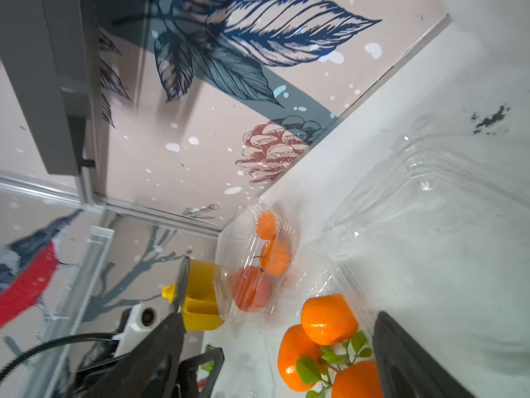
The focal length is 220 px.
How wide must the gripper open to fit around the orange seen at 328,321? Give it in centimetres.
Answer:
Approximately 5.5 cm
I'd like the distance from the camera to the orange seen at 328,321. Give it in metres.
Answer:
Approximately 0.234 m
